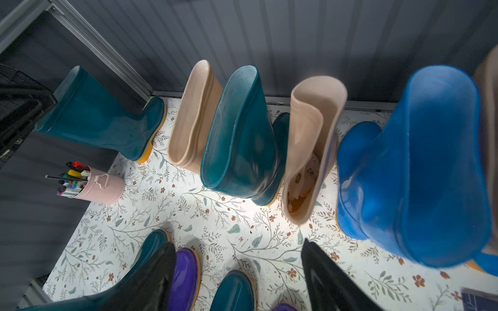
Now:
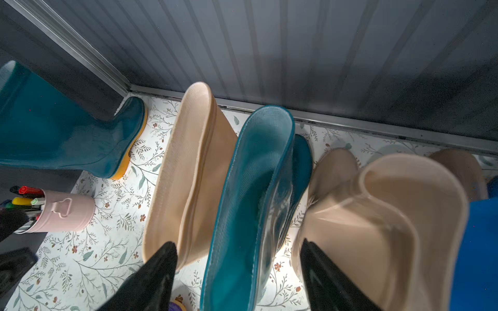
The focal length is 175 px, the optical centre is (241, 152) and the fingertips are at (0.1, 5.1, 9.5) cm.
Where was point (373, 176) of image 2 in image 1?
[299, 91]
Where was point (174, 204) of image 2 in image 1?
[185, 133]
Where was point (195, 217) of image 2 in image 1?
[199, 139]
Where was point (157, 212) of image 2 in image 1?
[175, 141]
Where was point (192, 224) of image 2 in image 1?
[197, 143]
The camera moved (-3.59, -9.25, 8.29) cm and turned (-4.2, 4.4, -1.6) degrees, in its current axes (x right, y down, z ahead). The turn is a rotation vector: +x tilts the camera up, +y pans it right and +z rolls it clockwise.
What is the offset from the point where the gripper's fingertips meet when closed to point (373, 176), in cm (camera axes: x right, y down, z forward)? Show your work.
In image 1: (299, 91)
Lens distortion: small, but non-square pixels can throw off triangulation
Estimated depth ≈ 12.0 cm
Right of the camera ≈ 9.1 cm
Down from the camera ≈ 1.5 cm
From the fingertips = (right, down, depth) - fingertips = (9.1, 1.5, 12.0) - (0.1, 5.1, 9.5) = (9.0, -3.6, 2.5) cm
Between the fingers? no
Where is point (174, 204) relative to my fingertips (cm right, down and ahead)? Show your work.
In image 1: (185, 133)
Lens distortion: small
Corrected for the turn = (185, 133) rotated by (4.2, -4.4, 1.6) degrees = (170, 117)
Parallax in y = 117 - 204 = -87 px
Pixels from centre = 117 - 152 = -35 px
Depth = (focal length · move down - pixels from centre · move ahead) / parallax = (175 · (-9.25) - (-35) · 8.29) / (-87) = (-1618.75 - (-290.15)) / (-87) = -1328.6 / (-87) = 15.3 cm
Right of the camera ≈ -5.8 cm
Down from the camera ≈ 4.2 cm
From the fingertips = (right, down, depth) - fingertips = (-5.8, 4.2, 15.3) - (0.1, 5.1, 9.5) = (-5.9, -0.9, 5.8) cm
Between the fingers? no
